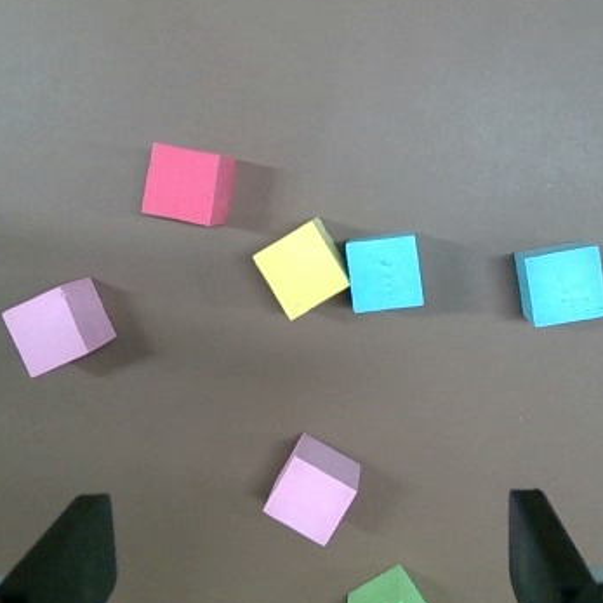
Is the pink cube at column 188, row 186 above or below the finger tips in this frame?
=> Above.
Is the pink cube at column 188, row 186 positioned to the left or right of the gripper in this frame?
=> Left.
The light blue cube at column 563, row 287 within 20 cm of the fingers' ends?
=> No.
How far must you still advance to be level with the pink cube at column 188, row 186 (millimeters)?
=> ~407 mm.
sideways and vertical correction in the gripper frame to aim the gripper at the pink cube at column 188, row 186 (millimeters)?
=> Left: 125 mm and up: 70 mm.
